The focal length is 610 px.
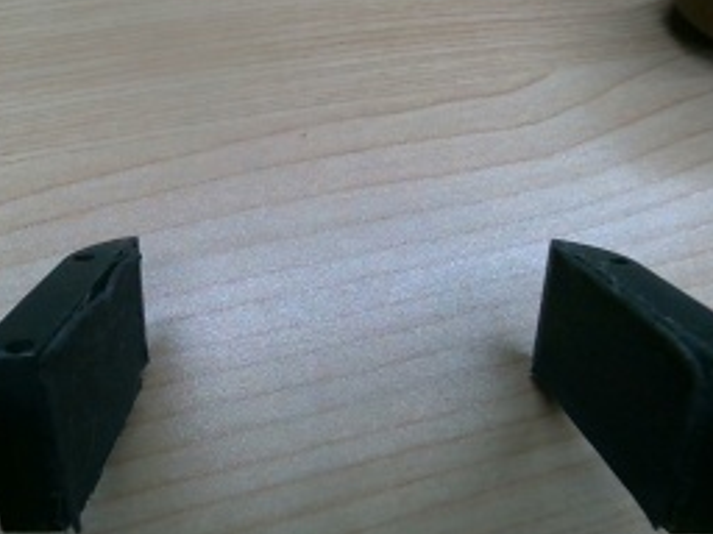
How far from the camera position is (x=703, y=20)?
0.15 metres

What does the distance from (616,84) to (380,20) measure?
0.06 meters

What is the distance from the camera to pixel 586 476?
105 millimetres

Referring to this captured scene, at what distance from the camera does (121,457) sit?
9.8cm

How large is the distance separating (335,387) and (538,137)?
0.07 meters

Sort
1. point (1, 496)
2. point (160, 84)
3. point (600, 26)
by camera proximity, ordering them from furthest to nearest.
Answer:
point (600, 26)
point (160, 84)
point (1, 496)

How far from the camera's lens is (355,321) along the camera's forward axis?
11.4 cm

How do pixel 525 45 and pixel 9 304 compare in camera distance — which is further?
pixel 525 45

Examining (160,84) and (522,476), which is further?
(160,84)

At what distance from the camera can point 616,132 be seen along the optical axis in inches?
5.53

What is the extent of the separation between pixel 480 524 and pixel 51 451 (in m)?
0.07

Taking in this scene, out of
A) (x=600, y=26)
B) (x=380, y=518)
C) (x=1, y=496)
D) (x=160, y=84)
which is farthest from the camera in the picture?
(x=600, y=26)

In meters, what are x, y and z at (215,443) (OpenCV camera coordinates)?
(-0.024, 0.030, 0.101)

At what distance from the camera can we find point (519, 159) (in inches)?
5.29

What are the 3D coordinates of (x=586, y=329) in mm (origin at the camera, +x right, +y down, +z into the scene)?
(29, 8, 81)

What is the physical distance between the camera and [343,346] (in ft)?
0.36

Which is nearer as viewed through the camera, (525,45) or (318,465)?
(318,465)

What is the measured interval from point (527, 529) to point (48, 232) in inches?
4.00

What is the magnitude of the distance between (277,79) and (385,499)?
92 mm

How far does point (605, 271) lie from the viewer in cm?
8.0

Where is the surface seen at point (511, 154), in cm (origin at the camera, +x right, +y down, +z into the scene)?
(3.3, -2.5, 13.5)

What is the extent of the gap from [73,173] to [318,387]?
6.8 centimetres

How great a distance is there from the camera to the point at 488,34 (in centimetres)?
15.1
